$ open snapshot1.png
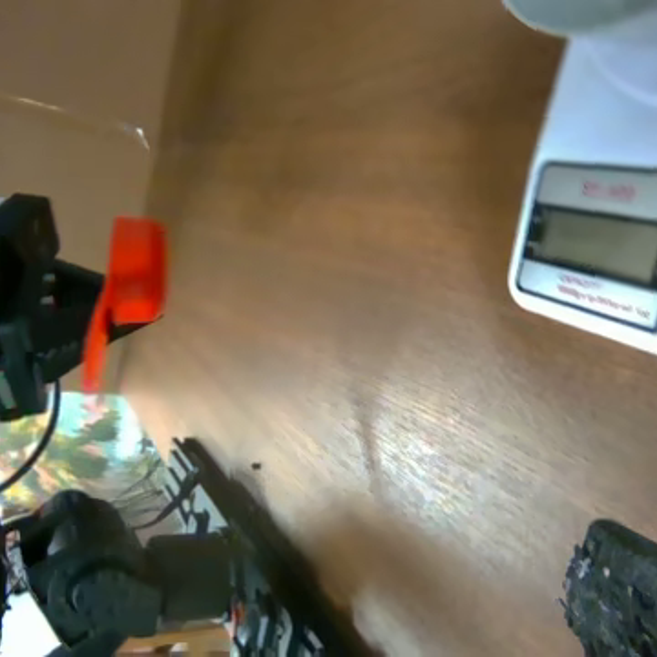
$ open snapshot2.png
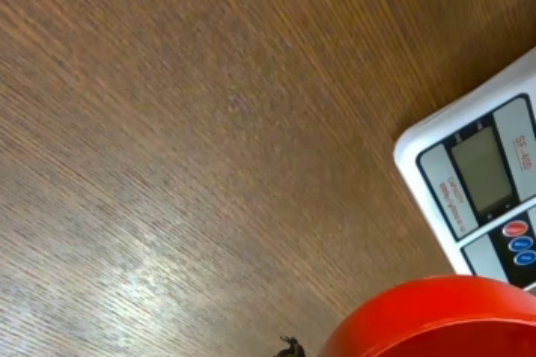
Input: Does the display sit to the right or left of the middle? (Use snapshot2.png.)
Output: Right.
